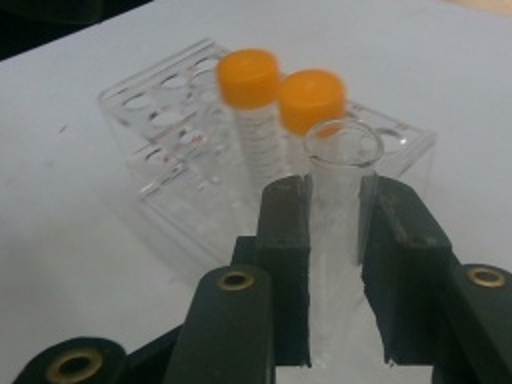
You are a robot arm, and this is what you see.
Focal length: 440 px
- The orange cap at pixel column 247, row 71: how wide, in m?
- 0.019 meters
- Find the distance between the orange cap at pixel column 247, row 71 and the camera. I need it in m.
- 0.138 meters
